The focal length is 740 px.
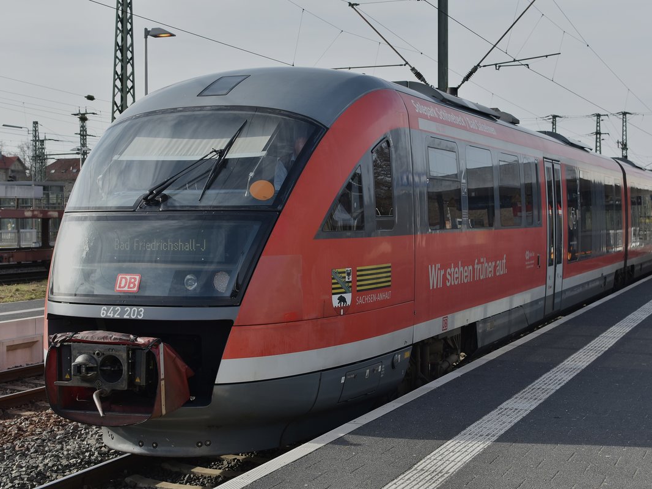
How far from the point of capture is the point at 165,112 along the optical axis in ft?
22.0

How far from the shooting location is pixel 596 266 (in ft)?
50.5

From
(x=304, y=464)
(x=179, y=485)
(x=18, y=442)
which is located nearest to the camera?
(x=304, y=464)

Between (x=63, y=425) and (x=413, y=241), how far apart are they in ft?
13.4

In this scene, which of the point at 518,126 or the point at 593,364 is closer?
the point at 593,364

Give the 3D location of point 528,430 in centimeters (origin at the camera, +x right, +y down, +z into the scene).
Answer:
(157, 144, 574)

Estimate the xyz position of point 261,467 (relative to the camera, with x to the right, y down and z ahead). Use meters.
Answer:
(-0.43, 1.49, 4.95)

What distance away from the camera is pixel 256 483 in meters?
4.67

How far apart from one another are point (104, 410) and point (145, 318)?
2.54ft

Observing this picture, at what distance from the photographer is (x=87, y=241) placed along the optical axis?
6.10 m

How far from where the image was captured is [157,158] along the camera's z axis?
6377 mm

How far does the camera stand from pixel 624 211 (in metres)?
18.4

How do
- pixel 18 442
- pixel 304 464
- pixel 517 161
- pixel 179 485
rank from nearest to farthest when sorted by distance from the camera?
pixel 304 464
pixel 179 485
pixel 18 442
pixel 517 161

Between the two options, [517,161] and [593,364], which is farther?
[517,161]

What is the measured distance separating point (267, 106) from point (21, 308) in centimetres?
1155

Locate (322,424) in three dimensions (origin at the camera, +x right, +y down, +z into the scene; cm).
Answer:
(-3, 155, 640)

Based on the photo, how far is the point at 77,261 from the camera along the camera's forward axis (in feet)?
19.9

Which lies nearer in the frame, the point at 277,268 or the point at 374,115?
the point at 277,268

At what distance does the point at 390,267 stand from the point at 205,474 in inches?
96.0

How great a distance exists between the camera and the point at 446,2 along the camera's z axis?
15142 mm

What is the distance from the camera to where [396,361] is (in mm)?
6999

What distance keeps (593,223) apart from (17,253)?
19.0 meters

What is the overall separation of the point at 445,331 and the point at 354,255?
228cm
